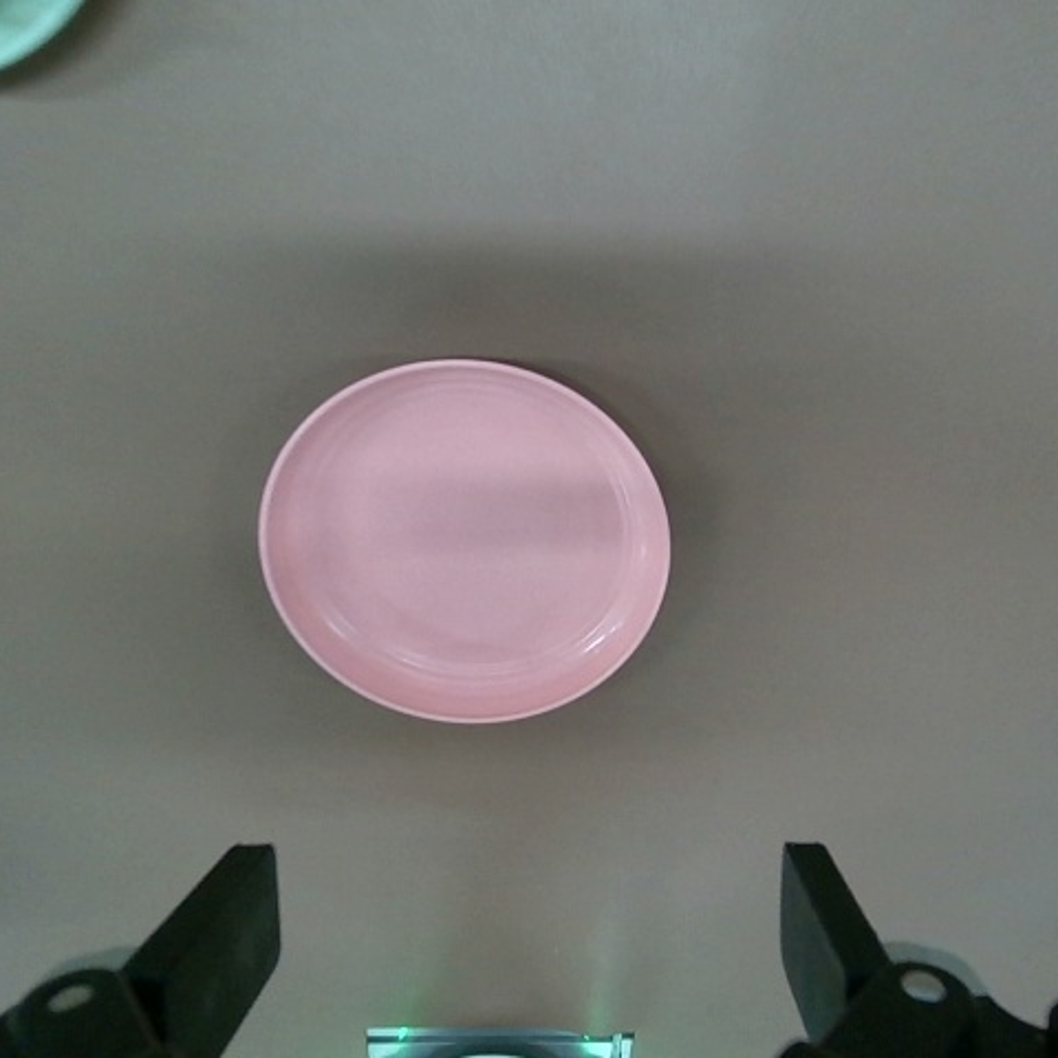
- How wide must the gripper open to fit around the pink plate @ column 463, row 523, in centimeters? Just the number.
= 20.0
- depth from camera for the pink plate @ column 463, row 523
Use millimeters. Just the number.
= 438
